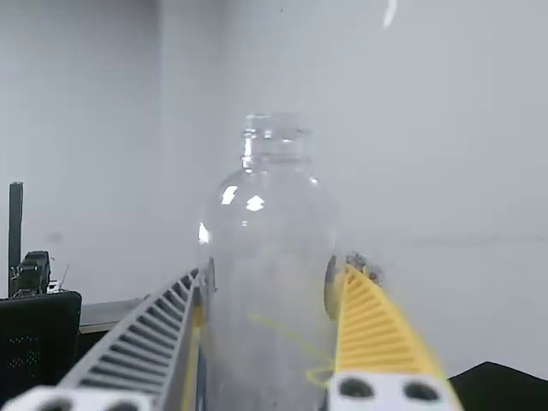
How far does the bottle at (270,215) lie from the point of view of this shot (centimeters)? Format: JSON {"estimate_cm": 13}
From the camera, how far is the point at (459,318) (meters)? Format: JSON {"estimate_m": 1.02}
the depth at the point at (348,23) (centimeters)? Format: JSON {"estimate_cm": 132}
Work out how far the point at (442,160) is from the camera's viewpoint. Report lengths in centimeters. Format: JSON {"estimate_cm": 106}
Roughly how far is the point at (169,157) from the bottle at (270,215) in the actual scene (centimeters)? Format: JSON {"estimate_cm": 209}
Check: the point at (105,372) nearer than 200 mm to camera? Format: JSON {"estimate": true}
